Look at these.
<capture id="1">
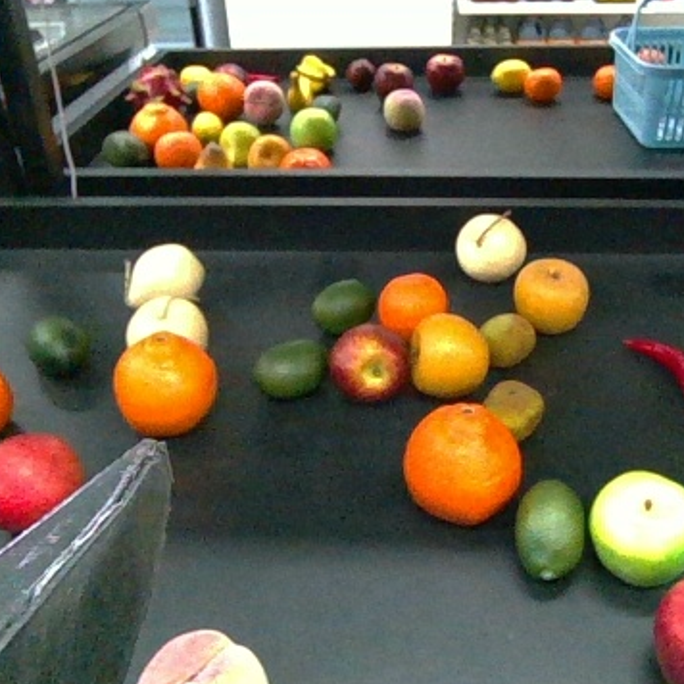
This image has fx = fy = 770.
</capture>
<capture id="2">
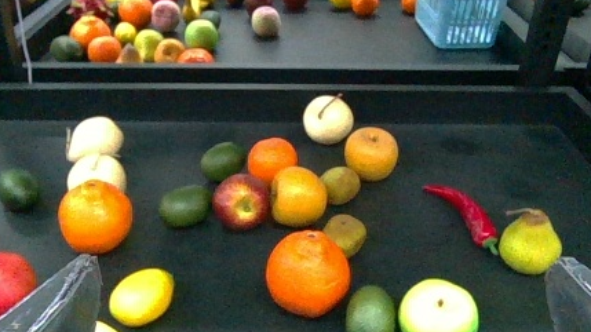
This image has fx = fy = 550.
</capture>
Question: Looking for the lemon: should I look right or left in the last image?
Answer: left

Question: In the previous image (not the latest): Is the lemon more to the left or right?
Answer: right

